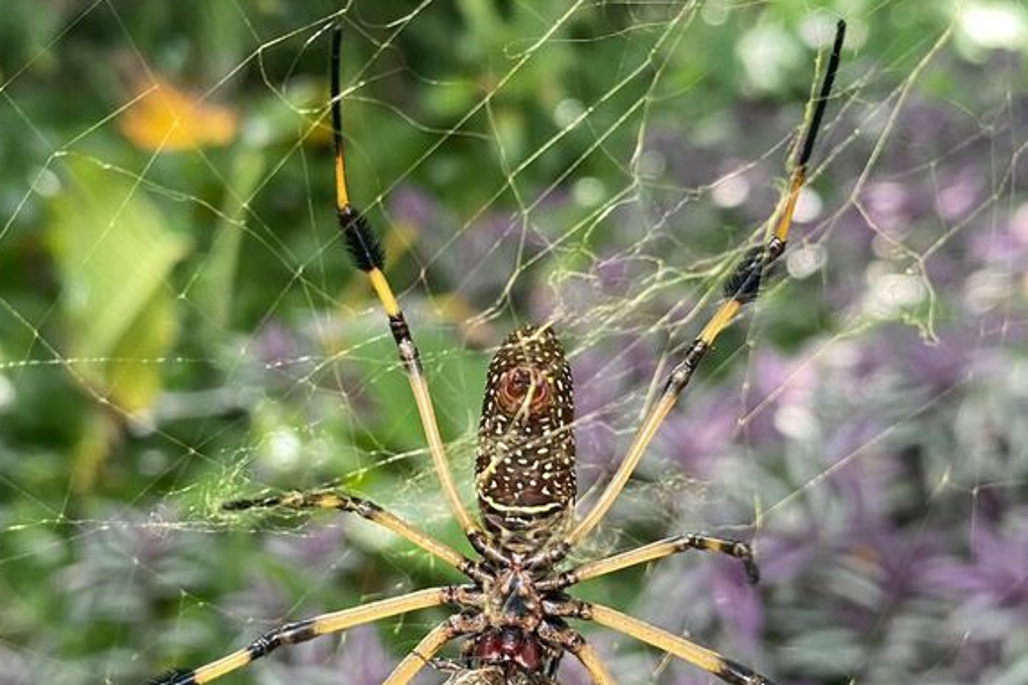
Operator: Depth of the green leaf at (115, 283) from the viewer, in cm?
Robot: Somewhere near 60.6 centimeters.
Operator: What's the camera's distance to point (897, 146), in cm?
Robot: That's 59.7 centimeters.
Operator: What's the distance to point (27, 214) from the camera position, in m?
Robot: Close to 0.674 meters.
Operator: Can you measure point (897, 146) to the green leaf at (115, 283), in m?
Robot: 0.283 meters or so.
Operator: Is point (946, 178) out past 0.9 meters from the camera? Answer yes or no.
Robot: No.
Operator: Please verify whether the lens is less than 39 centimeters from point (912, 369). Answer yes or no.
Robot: No.
